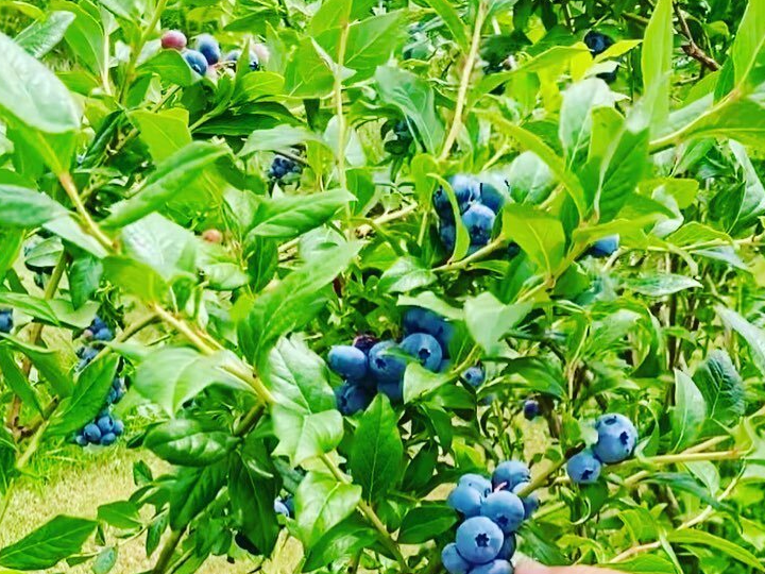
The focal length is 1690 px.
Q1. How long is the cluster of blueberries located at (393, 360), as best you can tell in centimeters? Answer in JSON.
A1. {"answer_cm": 5}

